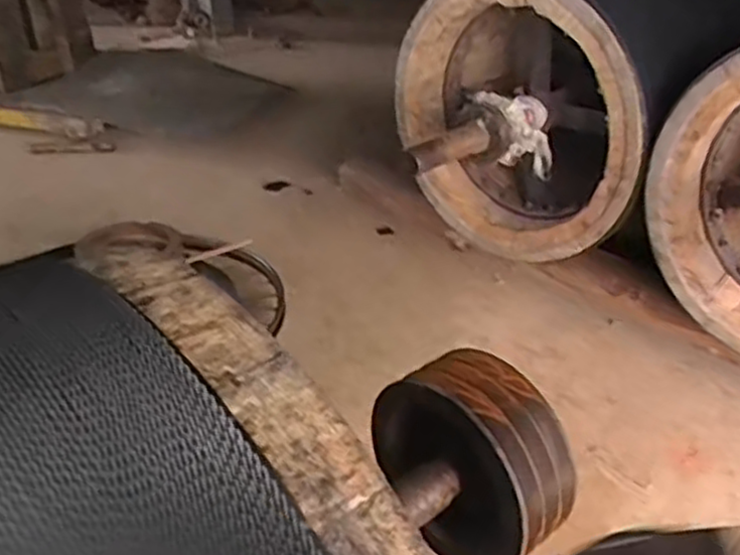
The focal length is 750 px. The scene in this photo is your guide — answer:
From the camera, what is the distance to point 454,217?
1.65 m

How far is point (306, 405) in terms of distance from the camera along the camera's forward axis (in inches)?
15.71

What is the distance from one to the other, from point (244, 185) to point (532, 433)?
1486 mm

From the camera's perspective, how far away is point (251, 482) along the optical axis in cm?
35.8

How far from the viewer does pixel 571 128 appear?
1.50 metres

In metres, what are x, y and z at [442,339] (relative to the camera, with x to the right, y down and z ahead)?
(0.143, 0.122, 1.461)

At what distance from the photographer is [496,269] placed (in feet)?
5.49

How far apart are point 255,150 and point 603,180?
1068 mm

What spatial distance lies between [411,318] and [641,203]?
1.655ft

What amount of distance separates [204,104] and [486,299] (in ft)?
3.72

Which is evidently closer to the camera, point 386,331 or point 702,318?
point 702,318

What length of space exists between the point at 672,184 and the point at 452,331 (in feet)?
1.69

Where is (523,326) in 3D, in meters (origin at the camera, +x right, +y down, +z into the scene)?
(0.313, 0.101, 1.507)

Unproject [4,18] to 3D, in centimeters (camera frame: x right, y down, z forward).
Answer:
(-103.9, -74.4, 232.1)

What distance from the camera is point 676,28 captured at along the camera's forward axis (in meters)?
1.33

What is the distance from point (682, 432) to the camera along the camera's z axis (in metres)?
1.28

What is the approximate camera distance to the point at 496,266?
1674mm

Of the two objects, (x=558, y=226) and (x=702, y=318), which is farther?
(x=558, y=226)

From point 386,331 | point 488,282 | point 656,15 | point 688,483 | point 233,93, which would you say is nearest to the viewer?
point 688,483

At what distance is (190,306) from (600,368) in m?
1.11

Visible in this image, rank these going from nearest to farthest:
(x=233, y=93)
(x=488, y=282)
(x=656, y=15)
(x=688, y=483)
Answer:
(x=688, y=483)
(x=656, y=15)
(x=488, y=282)
(x=233, y=93)

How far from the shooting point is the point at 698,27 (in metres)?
1.31

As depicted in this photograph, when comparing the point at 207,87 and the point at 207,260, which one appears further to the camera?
the point at 207,87
